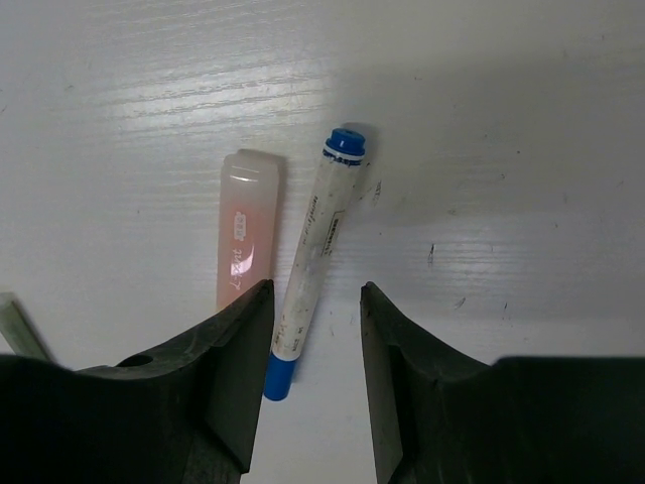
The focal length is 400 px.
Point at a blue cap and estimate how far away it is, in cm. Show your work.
Pixel: (348, 141)
Edge pixels: (330, 136), (364, 147)
Size in the image = √((364 - 330)² + (147 - 136)²) = 36 px
Real size ≈ 1.3 cm
Depth = focal length · real size / size in the image = 400 · 1.3 / 36 = 14.4 cm
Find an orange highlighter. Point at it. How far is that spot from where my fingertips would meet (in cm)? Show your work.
Where the fingertips would meet: pixel (315, 290), depth ≈ 14.9 cm
Orange highlighter: pixel (249, 182), depth ≈ 16.0 cm
Forward = object depth - fingertip depth = 16.0 - 14.9 = 1.1 cm
Right of the fingertips ≈ -2.7 cm
Down from the fingertips ≈ -4.2 cm
Straight-line distance = √(forward² + right² + down²) = √(1.1² + (-2.7)² + (-4.2)²) = 5.1 cm
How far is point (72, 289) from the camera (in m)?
0.211
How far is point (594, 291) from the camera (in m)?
0.168
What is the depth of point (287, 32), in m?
0.140
